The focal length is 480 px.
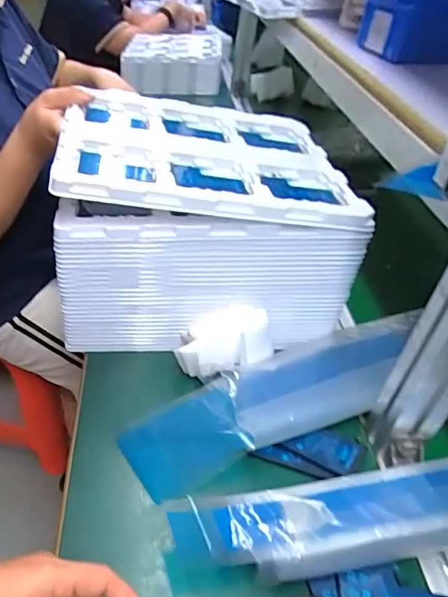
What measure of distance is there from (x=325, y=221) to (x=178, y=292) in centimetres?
15.7

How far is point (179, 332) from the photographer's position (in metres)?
0.553

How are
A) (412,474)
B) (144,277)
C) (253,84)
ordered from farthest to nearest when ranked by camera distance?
(253,84) > (144,277) > (412,474)

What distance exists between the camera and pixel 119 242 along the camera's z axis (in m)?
0.481

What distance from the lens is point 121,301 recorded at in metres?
0.520

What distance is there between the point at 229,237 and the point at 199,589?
1.069 ft

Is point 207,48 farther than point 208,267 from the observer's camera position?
Yes

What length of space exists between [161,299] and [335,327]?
0.680 ft

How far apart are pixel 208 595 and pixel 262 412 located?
171 mm

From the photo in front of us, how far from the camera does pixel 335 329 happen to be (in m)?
0.598

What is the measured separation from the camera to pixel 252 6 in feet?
3.504

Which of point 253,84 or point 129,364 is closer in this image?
point 129,364

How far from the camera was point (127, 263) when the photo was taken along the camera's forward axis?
19.57 inches

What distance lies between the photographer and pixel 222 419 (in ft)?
1.567

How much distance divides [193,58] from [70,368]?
93.0 centimetres

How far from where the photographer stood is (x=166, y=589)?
1.151 feet

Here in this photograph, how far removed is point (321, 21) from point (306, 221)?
0.623m

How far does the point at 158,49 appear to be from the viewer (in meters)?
1.419

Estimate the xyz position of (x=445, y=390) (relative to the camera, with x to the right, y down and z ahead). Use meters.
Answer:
(0.174, 0.083, 0.437)

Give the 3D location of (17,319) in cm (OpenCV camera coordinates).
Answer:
(-39.0, 4.1, 84.0)

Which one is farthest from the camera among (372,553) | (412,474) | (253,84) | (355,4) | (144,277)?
(253,84)

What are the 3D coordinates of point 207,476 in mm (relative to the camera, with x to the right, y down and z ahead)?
(-18, 168, 428)
